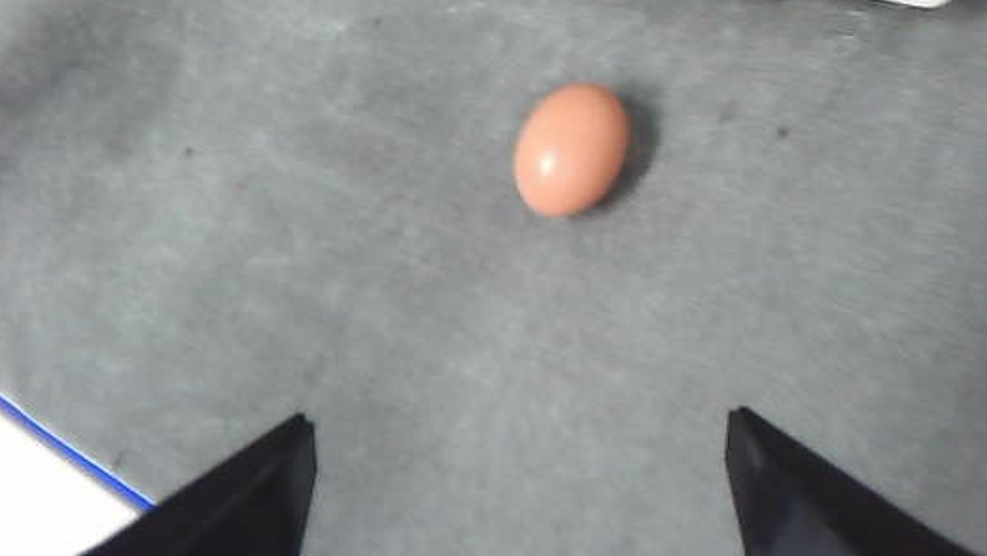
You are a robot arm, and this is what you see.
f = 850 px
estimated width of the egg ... 4.4 centimeters
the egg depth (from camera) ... 34.3 centimeters
